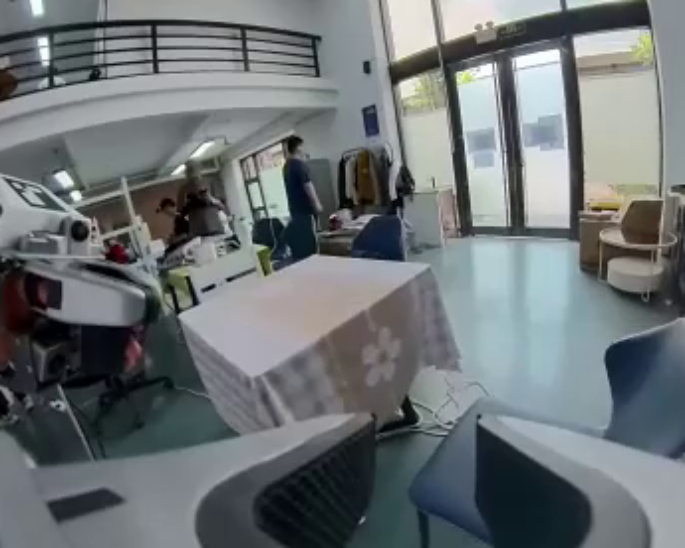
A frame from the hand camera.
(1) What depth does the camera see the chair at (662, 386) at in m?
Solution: About 0.27 m
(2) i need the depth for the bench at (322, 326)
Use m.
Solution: About 0.79 m
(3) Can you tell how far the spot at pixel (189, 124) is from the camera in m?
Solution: About 4.58 m
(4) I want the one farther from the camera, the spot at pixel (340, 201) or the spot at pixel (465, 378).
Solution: The spot at pixel (340, 201)
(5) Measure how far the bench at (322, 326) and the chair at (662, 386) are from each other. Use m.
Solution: About 0.74 m
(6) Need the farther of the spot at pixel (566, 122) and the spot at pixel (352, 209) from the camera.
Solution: The spot at pixel (352, 209)
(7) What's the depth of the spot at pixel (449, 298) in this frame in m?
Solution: About 2.41 m
